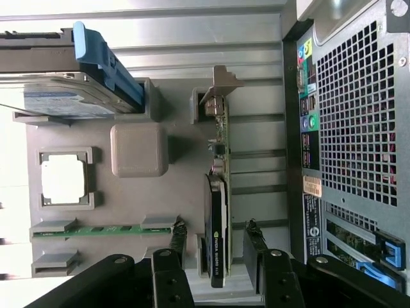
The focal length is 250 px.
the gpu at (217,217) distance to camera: 7.9 in
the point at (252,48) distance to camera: 10.9 in
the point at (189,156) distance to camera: 10.8 in
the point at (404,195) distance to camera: 5.3 in
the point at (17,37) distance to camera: 4.7 in
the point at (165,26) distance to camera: 10.8 in
